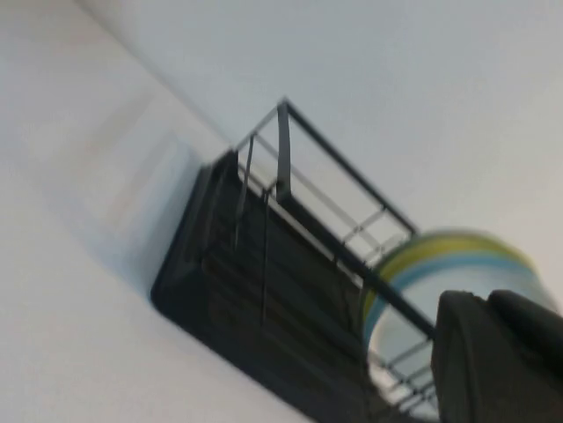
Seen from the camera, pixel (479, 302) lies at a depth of 10.7 centimeters.
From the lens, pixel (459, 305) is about 10.4 centimeters away.
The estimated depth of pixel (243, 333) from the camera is 39.0 centimeters.
